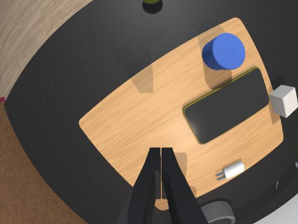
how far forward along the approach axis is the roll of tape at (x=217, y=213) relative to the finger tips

7.2 centimeters

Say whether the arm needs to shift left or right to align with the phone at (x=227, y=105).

Right

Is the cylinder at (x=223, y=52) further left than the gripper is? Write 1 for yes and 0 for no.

0

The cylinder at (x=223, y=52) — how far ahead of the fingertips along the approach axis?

5.2 centimeters

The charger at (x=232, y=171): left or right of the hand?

Right

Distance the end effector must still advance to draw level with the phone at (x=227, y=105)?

9.2 centimeters

